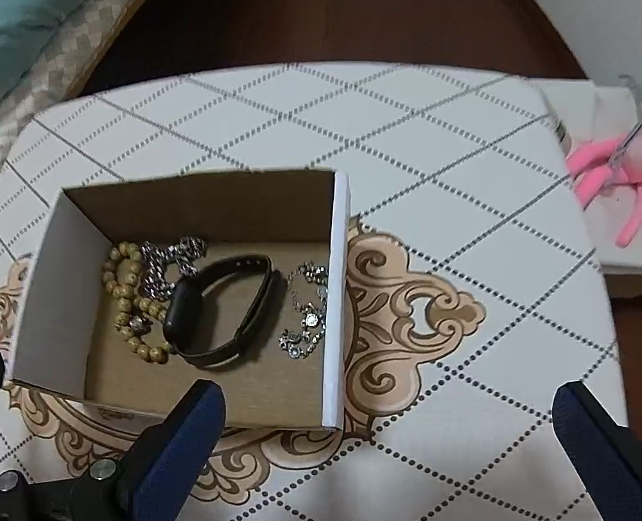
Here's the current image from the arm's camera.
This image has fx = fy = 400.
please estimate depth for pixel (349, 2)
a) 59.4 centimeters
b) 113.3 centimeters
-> b
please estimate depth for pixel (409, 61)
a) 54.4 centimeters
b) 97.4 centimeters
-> b
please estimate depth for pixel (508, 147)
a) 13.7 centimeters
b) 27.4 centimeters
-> b
